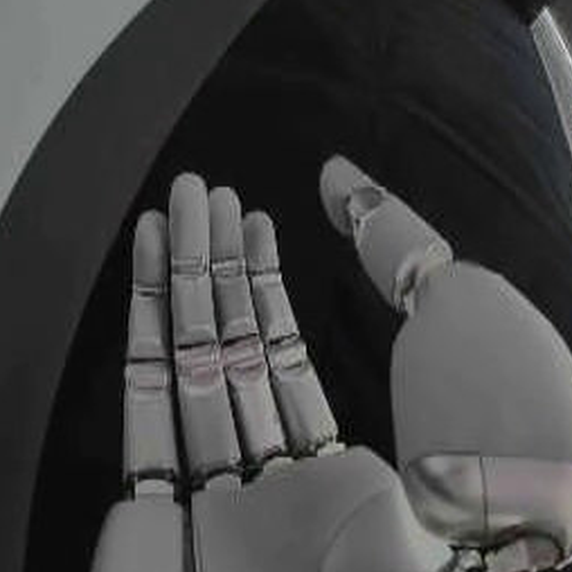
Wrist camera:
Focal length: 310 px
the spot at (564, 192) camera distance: 1025 millimeters
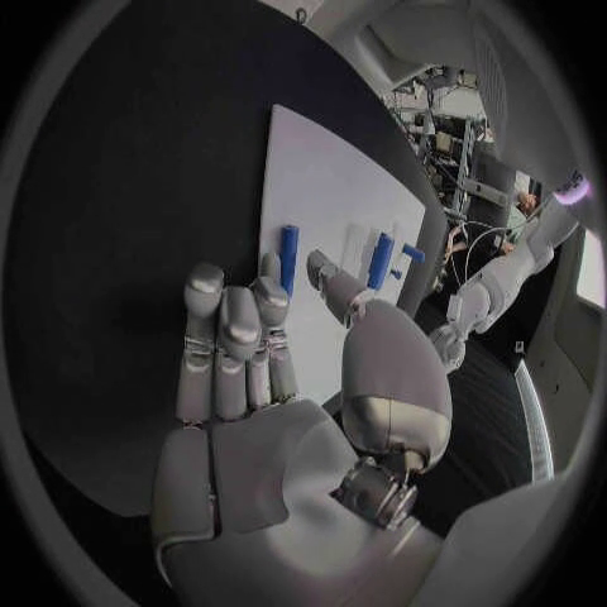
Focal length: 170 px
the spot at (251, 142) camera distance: 98 millimeters
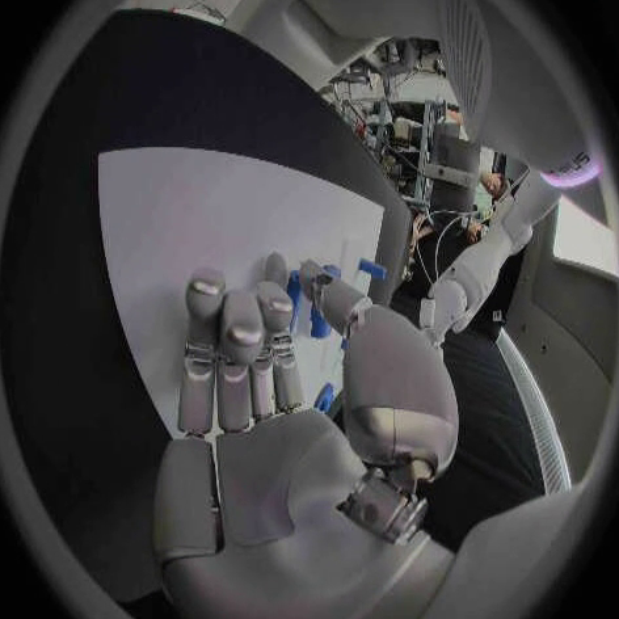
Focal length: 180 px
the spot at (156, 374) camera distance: 84 millimeters
